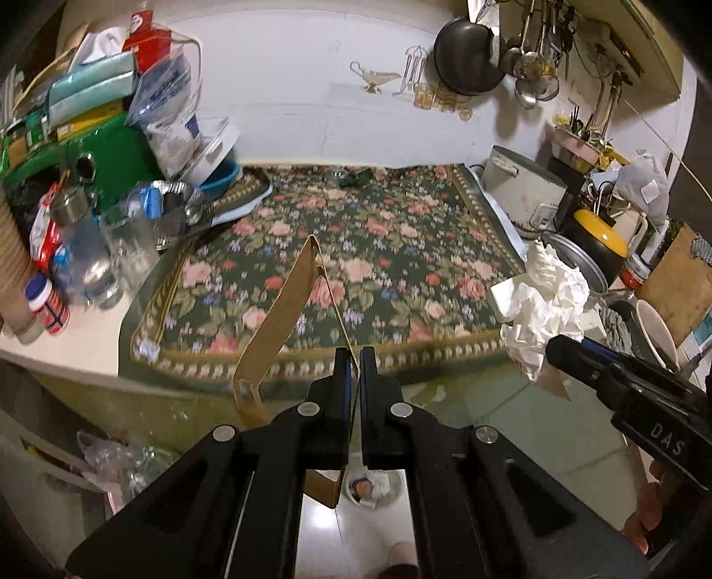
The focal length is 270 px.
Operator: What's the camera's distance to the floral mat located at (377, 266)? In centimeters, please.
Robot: 44.6 centimeters
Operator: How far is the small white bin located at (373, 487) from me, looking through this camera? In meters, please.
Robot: 0.754 meters
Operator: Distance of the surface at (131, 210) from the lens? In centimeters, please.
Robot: 29.3 centimeters
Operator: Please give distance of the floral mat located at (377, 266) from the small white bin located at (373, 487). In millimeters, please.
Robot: 788 millimeters
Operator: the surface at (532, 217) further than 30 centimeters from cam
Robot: yes
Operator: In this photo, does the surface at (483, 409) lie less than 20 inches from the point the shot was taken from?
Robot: yes
